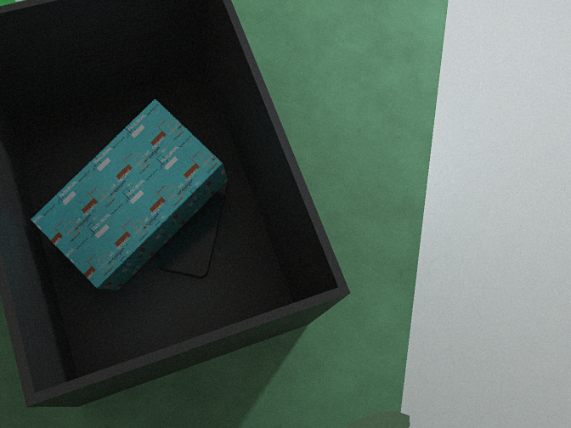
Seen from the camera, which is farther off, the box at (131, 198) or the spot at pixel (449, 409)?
the spot at pixel (449, 409)
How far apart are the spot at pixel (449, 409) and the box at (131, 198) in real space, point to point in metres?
0.996 metres
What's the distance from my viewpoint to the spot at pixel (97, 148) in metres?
0.785 metres
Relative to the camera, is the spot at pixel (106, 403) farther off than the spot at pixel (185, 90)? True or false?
false
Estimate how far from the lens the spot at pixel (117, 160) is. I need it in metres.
0.658 metres
